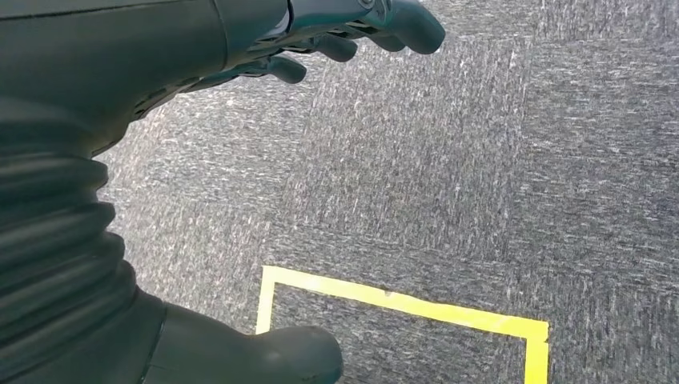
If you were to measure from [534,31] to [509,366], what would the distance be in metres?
0.457

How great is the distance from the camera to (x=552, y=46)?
1.600 ft

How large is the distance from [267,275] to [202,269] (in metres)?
0.111

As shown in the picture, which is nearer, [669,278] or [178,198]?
[669,278]

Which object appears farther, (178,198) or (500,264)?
(178,198)

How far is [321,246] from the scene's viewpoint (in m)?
0.482

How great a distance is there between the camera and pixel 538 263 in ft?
1.300

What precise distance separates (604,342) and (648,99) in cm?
30.0

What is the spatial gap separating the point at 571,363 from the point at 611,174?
0.221 metres

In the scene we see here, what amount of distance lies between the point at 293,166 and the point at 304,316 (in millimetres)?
225

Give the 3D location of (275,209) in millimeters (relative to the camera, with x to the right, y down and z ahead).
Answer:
(-96, 22, 525)

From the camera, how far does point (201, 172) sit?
59.7 centimetres

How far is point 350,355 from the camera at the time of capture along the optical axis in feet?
1.379

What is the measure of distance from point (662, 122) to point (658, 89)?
0.154 ft

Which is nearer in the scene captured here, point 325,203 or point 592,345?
point 592,345

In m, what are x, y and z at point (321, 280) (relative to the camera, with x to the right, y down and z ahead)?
(-0.024, 0.115, 0.464)

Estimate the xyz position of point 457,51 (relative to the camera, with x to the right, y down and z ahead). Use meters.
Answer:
(0.182, -0.220, 0.531)

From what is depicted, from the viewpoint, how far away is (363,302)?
0.438 meters

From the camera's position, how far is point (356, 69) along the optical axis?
1.892ft

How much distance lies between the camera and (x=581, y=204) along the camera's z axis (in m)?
0.404

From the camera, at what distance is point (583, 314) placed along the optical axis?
366 millimetres
